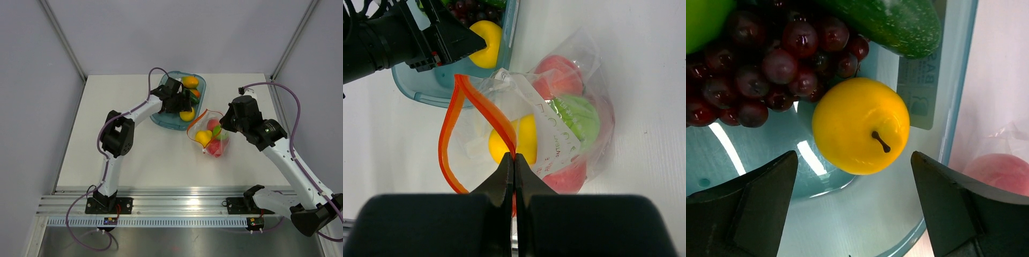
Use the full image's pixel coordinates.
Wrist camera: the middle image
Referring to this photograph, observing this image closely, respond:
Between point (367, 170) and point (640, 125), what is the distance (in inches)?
26.24

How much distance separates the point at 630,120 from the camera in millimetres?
342

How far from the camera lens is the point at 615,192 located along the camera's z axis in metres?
0.352

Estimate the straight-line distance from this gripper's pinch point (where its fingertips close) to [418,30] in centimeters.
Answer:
21.3

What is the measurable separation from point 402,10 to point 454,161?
306 mm

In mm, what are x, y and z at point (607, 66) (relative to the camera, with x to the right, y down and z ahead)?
(154, -109, 352)

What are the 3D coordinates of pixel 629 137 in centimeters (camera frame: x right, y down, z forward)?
(18.5, 1.2, 34.3)

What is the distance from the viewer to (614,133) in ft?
1.148

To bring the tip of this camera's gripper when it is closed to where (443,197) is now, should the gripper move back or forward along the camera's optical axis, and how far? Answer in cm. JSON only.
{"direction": "back", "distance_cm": 11.5}

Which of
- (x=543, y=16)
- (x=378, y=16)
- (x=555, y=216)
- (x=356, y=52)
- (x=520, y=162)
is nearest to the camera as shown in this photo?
(x=555, y=216)

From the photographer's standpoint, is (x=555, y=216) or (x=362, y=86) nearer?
(x=555, y=216)

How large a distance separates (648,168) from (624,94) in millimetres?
125

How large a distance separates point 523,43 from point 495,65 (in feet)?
0.248

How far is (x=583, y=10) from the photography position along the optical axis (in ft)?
1.194

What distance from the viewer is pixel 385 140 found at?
547 millimetres

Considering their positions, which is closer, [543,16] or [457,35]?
[457,35]

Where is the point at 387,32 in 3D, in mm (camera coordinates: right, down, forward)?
(-154, -117, 247)

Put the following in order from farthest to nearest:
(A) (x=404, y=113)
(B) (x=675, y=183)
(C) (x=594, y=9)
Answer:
(A) (x=404, y=113)
(C) (x=594, y=9)
(B) (x=675, y=183)

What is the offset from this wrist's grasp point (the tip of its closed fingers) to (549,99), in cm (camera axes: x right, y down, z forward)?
(4.3, -6.0, 11.5)

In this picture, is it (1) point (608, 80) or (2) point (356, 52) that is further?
(1) point (608, 80)

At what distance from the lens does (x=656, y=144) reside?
0.329m

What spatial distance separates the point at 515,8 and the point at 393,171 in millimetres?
485

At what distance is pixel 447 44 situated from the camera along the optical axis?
269 millimetres

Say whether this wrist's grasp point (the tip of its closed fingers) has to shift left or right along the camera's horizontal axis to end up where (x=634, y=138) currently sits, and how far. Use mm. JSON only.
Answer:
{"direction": "right", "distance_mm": 194}

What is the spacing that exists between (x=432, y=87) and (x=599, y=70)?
1.133 ft

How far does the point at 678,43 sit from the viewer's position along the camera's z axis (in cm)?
31.6

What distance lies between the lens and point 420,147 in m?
0.505
